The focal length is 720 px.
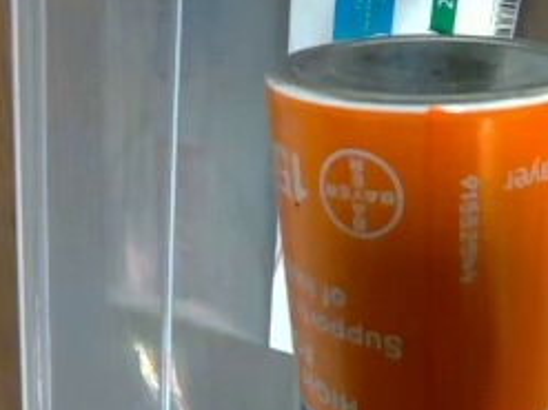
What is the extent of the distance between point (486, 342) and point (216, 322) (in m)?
0.193

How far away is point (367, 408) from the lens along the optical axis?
66 mm

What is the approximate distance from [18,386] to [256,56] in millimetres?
169

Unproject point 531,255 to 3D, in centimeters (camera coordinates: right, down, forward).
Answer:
(2.2, 0.4, 5.9)

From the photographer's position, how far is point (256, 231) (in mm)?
233

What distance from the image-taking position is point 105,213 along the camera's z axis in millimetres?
264

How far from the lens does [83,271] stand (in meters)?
0.275

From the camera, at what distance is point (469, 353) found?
0.200 feet

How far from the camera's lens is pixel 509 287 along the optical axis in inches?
2.34

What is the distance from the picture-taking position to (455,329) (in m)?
0.060

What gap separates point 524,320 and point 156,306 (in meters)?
0.210

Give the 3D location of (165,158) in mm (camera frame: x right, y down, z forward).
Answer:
(-33, -15, 245)

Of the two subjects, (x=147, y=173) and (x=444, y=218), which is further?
(x=147, y=173)

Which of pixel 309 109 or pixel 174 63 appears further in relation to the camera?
pixel 174 63

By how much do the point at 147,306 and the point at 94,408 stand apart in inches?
2.06

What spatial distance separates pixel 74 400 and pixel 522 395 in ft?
0.827

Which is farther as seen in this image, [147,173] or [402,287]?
[147,173]

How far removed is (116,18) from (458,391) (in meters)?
0.207

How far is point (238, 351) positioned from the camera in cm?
24.6

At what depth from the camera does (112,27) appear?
0.246 meters

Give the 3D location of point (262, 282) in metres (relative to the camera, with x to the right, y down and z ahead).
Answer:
(-0.002, 0.025, 0.235)
